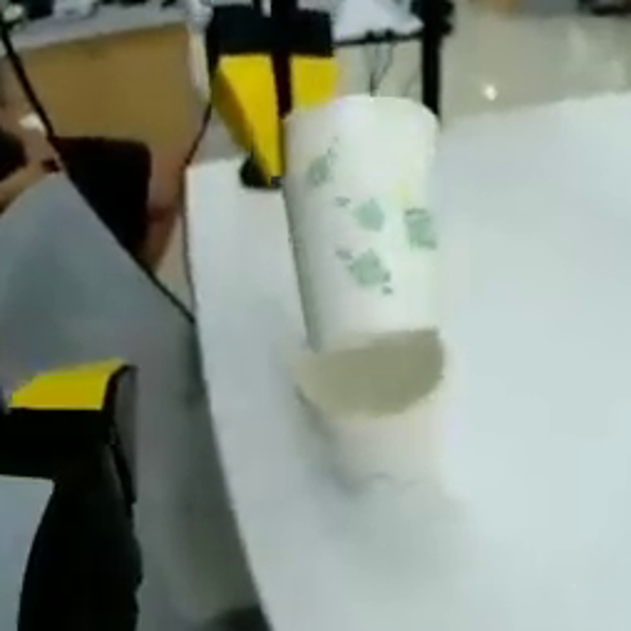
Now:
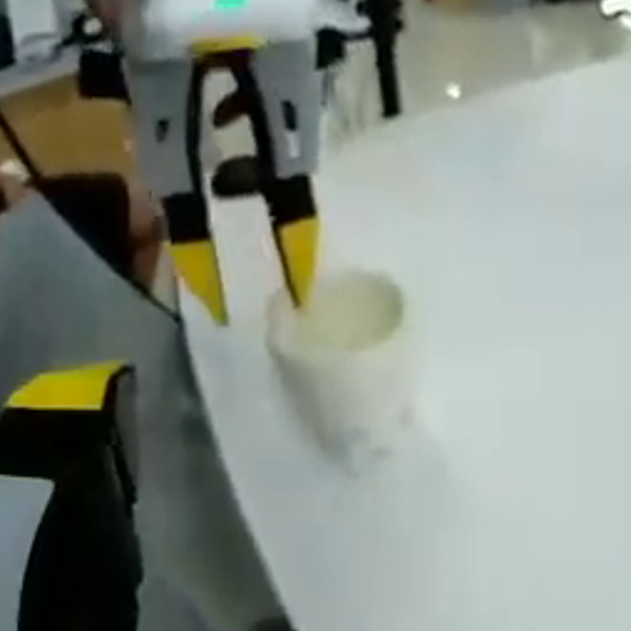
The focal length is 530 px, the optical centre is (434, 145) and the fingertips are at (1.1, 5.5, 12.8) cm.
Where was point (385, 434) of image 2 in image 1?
[398, 464]
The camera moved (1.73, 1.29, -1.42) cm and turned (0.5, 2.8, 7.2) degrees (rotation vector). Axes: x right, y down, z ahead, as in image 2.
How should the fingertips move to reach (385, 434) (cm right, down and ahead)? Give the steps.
Match in image 1: (398, 464)
Lens distortion: too large to triangulate
Depth ≈ 26.1 cm
Right of the camera ≈ -2.8 cm
Down from the camera ≈ 16.0 cm
From the fingertips = (right, down, depth) − fingertips = (-2.8, 16.0, 26.1) − (1.1, 5.5, 12.8) = (-3.9, 10.5, 13.3) cm
Would the fingertips close on that exact spot? no
